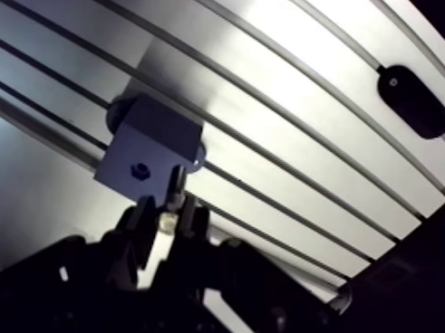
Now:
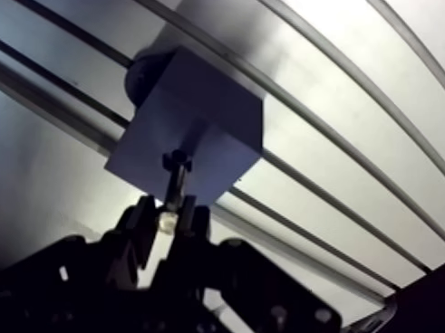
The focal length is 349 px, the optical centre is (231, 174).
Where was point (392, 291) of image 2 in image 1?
[344, 281]
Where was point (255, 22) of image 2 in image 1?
[189, 72]
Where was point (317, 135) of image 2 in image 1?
[246, 149]
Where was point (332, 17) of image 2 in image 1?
[244, 63]
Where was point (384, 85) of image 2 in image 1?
[292, 108]
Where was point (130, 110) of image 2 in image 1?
[110, 139]
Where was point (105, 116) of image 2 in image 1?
[94, 144]
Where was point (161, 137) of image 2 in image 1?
[128, 155]
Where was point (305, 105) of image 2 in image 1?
[234, 128]
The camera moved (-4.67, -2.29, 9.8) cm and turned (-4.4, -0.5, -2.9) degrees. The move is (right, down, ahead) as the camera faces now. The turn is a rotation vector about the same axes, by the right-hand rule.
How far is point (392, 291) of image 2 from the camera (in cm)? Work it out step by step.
Match in image 1: (344, 281)
Lens distortion: too large to triangulate
Depth ≈ 41.2 cm
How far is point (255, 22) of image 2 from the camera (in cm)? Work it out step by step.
Match in image 1: (189, 72)
Lens distortion: too large to triangulate
Depth ≈ 21.8 cm
